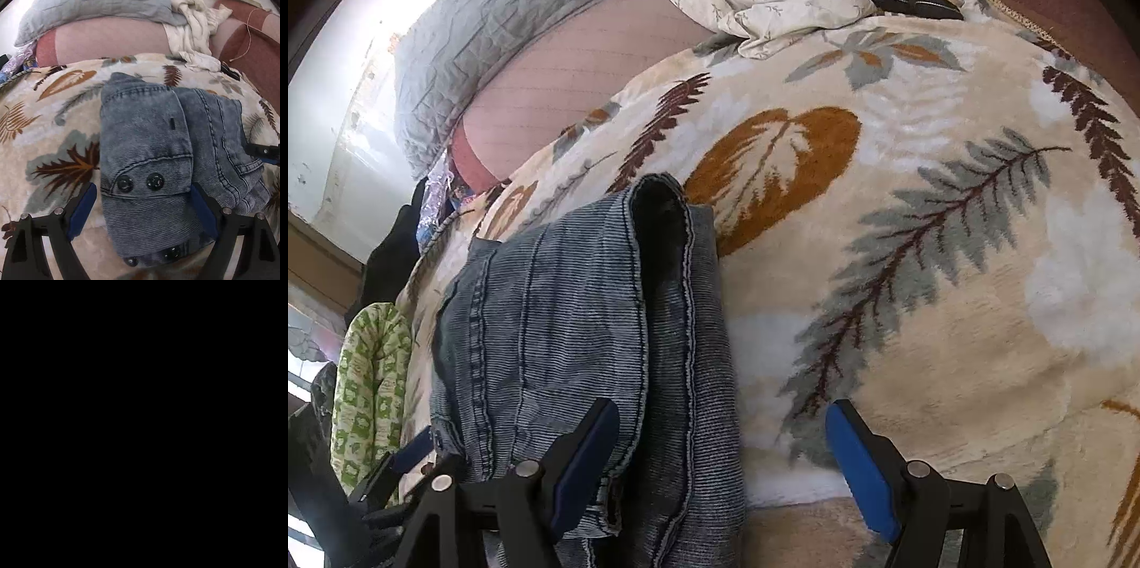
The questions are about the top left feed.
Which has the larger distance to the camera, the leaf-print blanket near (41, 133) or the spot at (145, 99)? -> The leaf-print blanket near (41, 133)
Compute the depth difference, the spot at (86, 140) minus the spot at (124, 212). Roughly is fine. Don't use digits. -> Nine centimetres
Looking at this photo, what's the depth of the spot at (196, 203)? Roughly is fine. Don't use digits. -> Nine centimetres
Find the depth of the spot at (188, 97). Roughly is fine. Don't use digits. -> Fourteen centimetres
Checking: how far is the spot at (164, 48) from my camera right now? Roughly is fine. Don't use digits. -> Forty-two centimetres
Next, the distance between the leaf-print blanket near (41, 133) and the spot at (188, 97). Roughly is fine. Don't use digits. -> Twenty-four centimetres
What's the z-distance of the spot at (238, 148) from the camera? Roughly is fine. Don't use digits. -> Fifteen centimetres
